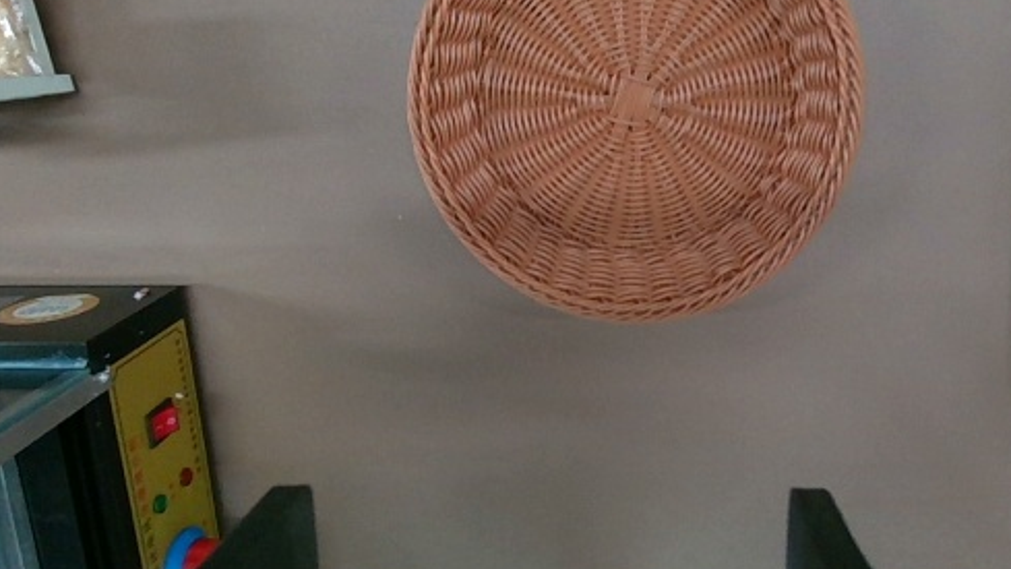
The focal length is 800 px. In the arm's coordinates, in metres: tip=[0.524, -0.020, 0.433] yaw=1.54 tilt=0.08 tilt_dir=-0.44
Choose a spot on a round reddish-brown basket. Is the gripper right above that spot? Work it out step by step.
Round reddish-brown basket: pixel (637, 61)
Going straight down, the gripper lands at: (614, 178)
Gap right in the image: about 0.017 m
Gap up in the image: about 0.082 m
Image right, in the arm's axes = (cos(yaw), sin(yaw)) = (cos(1.54), sin(1.54)) = (0.031, 1.000)
Image up, in the arm's axes = (-sin(yaw), cos(yaw)) = (-1.000, 0.031)
Move = gap right * image right + gap up * image up = 0.017 * (0.031, 1.000) + 0.082 * (-1.000, 0.031) = (-0.081, 0.020) m
New position = tip + move = (0.524, -0.020) + (-0.081, 0.020) = (0.443, 0.000) m
Distance to move = sqrt((-0.081)^2 + 0.020^2) = 0.083 m
Lined up (within 0.02 m)? 0.083 >= 0.02, so no
